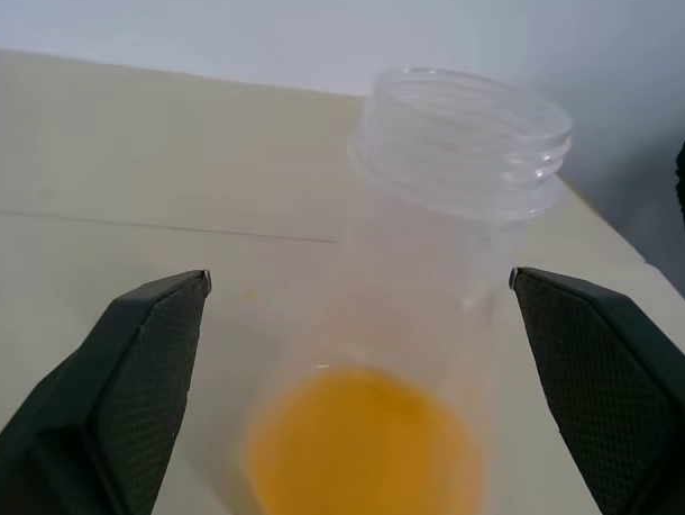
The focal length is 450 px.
Quick sanity check: pixel <604, 497> more than 200 millimeters out from the camera?
(a) No
(b) Yes
(a)
From this vantage point, how far off is pixel <160, 370>?
(a) 153 millimeters
(b) 71 millimeters
(b)
Out of pixel <541, 305> and pixel <659, 401>, which one is the farther away?
(a) pixel <541, 305>
(b) pixel <659, 401>
(a)
What's the depth to pixel <149, 349>?
(a) 68 millimeters
(b) 128 millimeters
(a)
Tell me how far into the scene pixel <640, 396> sits, measured from the camera.
(a) 28 millimeters
(b) 13 millimeters
(c) 6 millimeters
(d) 61 millimeters
(d)
